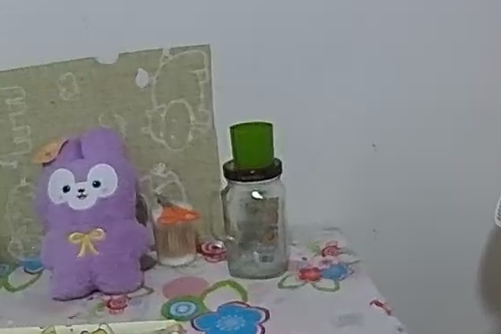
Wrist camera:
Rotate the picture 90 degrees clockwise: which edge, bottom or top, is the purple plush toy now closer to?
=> top
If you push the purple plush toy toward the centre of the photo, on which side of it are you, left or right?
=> left
